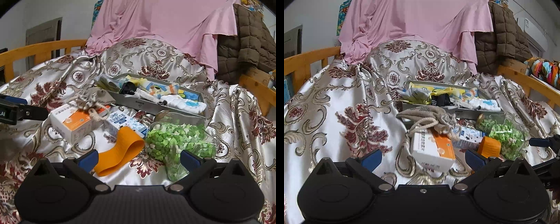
Seen from the camera, which is farther off, the green jar at pixel [179, 143] or the point at [79, 27]? -> The point at [79, 27]
hey which is further back, the point at [178, 66] or the point at [162, 136] -> The point at [178, 66]
Depth order question: does the point at [109, 151] come after the point at [142, 56] going away from the camera? (Y/N) -> N
Does the point at [134, 110] appear deeper in the image than the box at pixel [77, 120]? (Y/N) -> Y
Where along the depth axis is the point at [214, 57], counting from the camera? -> Roughly 632mm
how far is the green jar at pixel [179, 143] from the point at [214, 57] in real life -> Roughly 719mm
Say how far the point at [109, 151] is from the box at pixel [77, 120]. -> Roughly 85mm
